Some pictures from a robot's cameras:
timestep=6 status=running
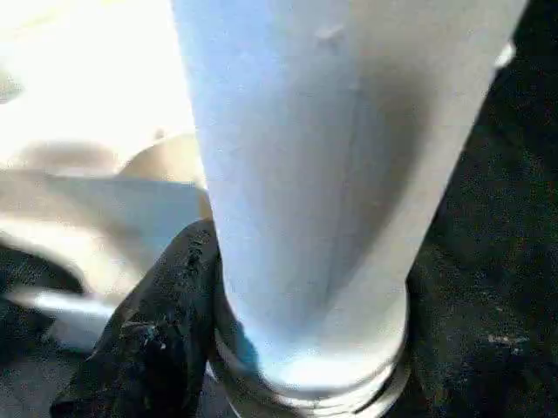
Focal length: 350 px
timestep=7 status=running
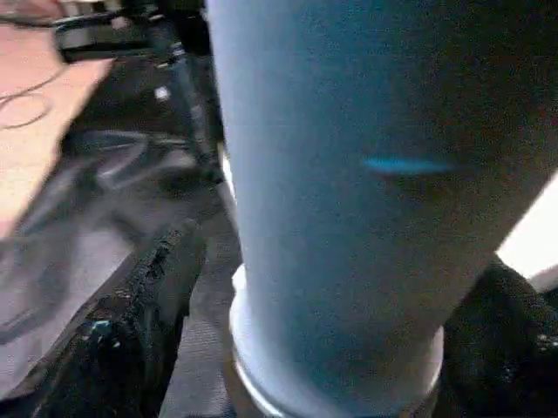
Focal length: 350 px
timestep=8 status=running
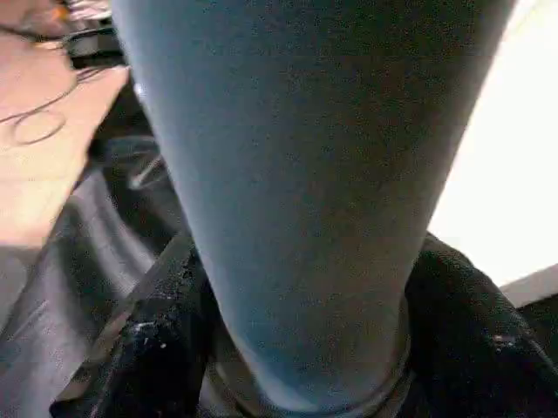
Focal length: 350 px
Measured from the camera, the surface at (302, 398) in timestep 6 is 3.0 in away.
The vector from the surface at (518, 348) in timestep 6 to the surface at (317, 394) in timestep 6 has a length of 1.6 in.
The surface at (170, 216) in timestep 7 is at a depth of 6.7 in.
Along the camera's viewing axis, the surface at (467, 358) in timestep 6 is 2.4 in out.
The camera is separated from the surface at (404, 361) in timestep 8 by 3.1 in.
